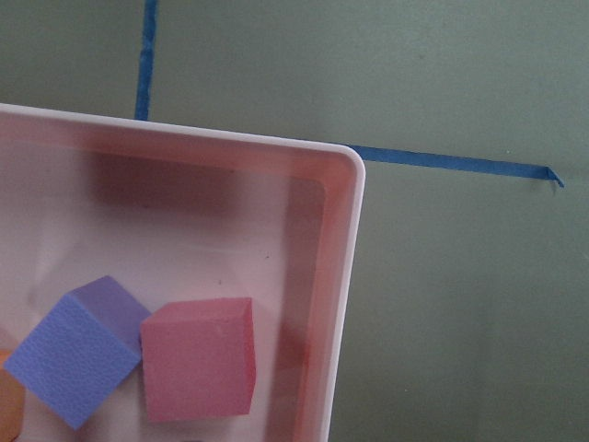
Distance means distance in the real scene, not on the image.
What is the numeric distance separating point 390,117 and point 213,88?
13.4 centimetres

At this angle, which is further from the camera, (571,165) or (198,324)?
(571,165)

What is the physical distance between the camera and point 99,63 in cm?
31.5

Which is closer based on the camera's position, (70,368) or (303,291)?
(70,368)

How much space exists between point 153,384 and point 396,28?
29.8 centimetres

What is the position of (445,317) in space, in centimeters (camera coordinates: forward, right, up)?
(32.2, 11.4, -7.4)

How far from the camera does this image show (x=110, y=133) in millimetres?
240

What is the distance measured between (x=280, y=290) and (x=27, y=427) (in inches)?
8.57

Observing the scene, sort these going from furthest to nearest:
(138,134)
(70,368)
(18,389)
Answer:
(18,389)
(70,368)
(138,134)

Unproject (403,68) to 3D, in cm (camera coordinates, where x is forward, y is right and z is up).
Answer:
(31.7, 8.0, 11.2)

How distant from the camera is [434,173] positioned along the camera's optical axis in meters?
0.32

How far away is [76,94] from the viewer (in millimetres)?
315

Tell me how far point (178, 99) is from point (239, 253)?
123mm

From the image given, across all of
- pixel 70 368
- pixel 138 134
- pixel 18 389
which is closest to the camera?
pixel 138 134

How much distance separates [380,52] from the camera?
0.32 m

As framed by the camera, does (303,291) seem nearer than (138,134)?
No

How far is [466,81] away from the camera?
317 millimetres

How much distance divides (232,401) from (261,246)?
0.11 m

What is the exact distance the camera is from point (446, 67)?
1.039ft

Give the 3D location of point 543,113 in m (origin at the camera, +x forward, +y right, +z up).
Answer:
(0.318, 0.186, 0.079)

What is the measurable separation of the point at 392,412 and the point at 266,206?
18.3 cm

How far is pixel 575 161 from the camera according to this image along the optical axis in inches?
12.56

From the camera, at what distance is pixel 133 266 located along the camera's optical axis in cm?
31.6
